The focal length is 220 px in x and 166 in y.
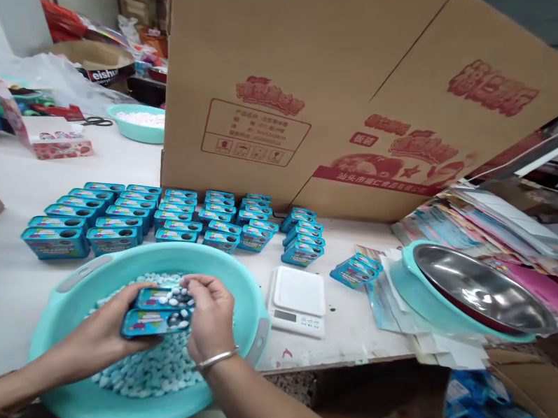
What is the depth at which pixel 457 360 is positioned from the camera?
0.519 metres

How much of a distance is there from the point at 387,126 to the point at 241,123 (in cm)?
35.6

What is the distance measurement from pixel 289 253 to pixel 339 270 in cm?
15.2

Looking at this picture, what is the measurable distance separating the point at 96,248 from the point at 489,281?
954 millimetres

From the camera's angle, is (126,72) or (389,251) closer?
(389,251)

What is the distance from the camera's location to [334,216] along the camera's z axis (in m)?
0.887

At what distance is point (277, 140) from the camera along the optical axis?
1.786ft

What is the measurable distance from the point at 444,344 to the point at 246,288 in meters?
0.494

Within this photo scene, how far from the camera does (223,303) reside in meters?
0.287

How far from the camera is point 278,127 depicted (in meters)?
0.516

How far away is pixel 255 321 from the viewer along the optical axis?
1.198 feet

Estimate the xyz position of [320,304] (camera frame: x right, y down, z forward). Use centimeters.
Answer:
(9.4, 29.4, 51.6)

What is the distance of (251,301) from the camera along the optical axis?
403mm

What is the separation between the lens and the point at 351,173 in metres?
0.695

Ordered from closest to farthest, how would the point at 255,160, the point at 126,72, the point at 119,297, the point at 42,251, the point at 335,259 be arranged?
the point at 119,297, the point at 42,251, the point at 255,160, the point at 335,259, the point at 126,72

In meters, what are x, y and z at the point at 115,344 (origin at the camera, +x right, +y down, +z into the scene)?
(-0.176, 0.194, 0.219)

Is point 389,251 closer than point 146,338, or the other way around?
point 146,338

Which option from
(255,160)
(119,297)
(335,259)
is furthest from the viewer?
(335,259)

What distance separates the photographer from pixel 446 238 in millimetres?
822

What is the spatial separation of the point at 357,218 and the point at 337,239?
178mm

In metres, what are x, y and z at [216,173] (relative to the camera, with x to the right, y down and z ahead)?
(-0.179, -0.135, 0.608)

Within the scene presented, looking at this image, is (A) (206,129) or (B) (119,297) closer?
(B) (119,297)

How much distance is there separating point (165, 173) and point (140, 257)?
0.317 metres
